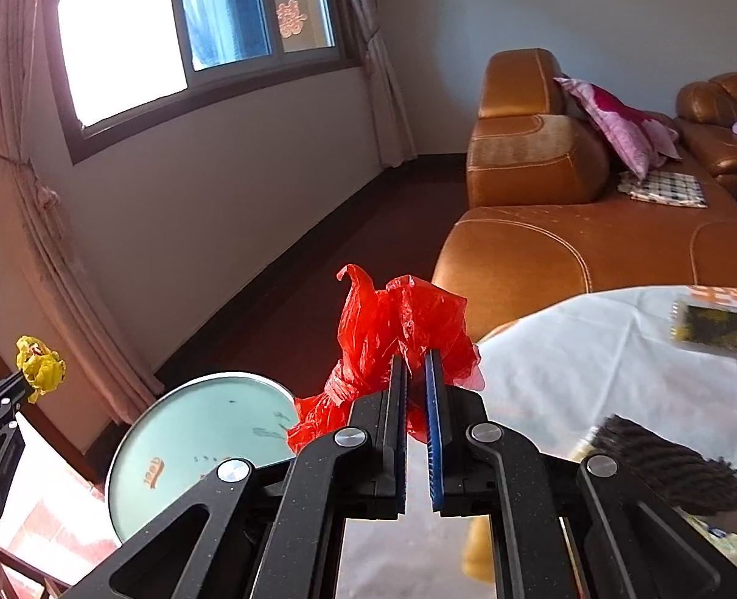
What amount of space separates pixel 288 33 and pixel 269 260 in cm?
124.5

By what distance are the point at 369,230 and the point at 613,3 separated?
7.014 feet

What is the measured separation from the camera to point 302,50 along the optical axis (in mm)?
1700

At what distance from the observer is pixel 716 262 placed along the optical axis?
0.588 metres

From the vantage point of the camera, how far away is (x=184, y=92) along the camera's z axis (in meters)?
1.123

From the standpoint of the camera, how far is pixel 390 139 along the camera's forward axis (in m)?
2.327

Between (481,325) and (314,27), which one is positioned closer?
(481,325)

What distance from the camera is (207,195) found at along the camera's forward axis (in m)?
1.311

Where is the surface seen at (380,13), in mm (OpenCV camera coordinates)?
(28, -1944, 2028)

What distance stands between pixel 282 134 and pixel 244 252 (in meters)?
0.582

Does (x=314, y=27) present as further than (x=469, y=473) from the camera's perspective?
Yes

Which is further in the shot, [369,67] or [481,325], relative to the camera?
[369,67]

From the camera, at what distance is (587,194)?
95.1cm

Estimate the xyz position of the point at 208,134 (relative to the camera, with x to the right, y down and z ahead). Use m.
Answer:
(-0.632, -0.614, 1.252)

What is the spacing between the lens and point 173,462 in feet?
1.160

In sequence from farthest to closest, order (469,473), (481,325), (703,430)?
1. (481,325)
2. (703,430)
3. (469,473)

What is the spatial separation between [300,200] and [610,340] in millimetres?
1714

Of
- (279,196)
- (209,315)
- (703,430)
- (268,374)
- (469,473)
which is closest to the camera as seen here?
(469,473)

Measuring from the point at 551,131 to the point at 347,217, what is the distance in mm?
1348

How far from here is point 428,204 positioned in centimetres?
214.0

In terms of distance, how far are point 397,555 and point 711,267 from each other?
880 millimetres

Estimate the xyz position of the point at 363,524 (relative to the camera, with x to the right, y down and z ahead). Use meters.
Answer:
(-0.006, 0.137, 0.200)

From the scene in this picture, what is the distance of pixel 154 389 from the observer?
40.43 inches
